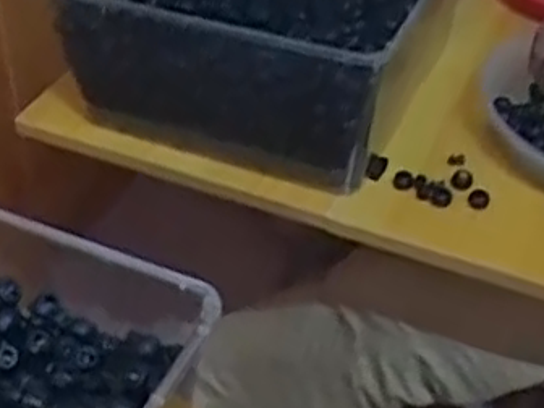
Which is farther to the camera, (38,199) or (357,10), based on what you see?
(38,199)

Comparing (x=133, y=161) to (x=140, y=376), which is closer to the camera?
(x=140, y=376)

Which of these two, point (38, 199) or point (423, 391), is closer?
point (423, 391)

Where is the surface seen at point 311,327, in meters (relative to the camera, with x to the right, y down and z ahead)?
(0.038, 0.121, 0.958)

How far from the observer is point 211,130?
2.592ft

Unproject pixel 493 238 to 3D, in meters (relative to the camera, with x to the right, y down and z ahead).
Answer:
(0.170, 0.026, 0.762)

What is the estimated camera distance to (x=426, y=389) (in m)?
0.895

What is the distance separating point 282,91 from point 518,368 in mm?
316

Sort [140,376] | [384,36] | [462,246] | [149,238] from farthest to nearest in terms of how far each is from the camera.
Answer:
[149,238] > [462,246] > [384,36] > [140,376]

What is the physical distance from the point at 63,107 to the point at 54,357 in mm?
365

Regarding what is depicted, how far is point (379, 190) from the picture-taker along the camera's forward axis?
2.500 ft

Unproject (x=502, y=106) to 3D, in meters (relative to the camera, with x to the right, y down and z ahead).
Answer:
(0.190, -0.081, 0.808)

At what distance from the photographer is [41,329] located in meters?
0.525

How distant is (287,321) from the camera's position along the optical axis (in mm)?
971

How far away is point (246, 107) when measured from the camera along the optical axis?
0.732 metres

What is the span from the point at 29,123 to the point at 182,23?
218 mm

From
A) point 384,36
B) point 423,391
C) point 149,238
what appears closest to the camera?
point 384,36

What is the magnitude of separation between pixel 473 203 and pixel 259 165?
173 millimetres

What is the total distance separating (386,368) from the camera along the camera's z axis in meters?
0.904

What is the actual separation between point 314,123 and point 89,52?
0.696 ft

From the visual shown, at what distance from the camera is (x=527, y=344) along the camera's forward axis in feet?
2.593

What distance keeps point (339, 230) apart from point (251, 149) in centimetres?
10.1

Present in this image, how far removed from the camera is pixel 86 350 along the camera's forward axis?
51.0cm
